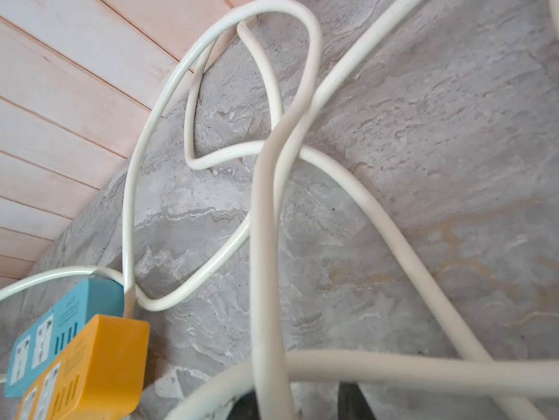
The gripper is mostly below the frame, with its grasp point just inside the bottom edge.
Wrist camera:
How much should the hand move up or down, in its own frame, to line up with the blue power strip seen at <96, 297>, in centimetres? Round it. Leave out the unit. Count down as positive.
7
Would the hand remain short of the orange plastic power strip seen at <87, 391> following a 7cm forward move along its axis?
No
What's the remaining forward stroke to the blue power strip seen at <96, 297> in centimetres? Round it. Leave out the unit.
12
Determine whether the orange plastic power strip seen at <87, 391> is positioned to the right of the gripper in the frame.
No
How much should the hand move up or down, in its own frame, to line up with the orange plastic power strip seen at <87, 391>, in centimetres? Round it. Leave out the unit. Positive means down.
7
